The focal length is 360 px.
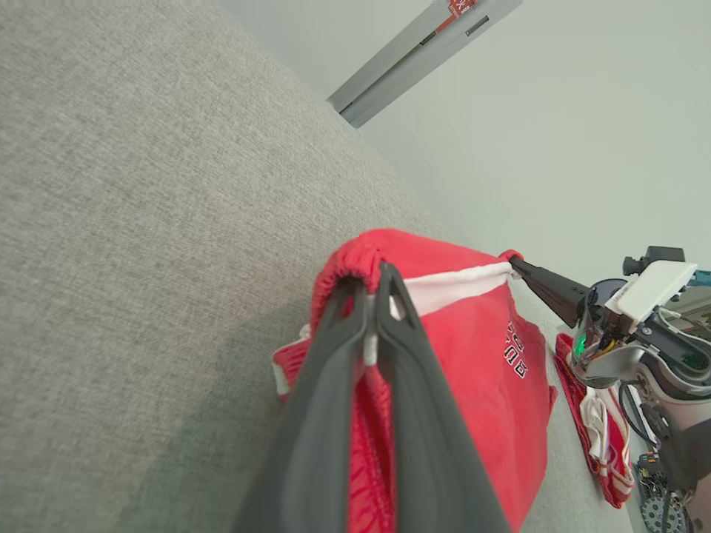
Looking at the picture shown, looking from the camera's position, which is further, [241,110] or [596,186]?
[596,186]

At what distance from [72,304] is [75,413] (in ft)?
0.10

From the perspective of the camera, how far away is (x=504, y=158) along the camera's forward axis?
676mm

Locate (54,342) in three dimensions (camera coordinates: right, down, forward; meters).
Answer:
(-0.079, 0.020, 0.094)

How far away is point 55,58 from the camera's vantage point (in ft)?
0.41

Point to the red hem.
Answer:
(360,256)

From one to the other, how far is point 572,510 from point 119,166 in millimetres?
414

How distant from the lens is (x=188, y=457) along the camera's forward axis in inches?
4.24

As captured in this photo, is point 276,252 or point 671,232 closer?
point 276,252

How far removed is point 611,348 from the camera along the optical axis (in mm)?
276

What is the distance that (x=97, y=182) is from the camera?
4.66 inches

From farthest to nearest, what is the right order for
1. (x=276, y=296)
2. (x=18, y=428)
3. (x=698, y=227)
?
(x=698, y=227) → (x=276, y=296) → (x=18, y=428)

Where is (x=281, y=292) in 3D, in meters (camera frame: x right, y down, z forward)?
(-0.032, 0.011, 0.158)

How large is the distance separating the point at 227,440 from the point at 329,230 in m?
0.12

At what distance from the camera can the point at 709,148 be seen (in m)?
0.64

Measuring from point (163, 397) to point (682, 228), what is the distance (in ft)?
3.52

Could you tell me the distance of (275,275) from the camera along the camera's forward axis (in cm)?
16.0

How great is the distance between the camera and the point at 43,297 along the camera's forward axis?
3.78 inches
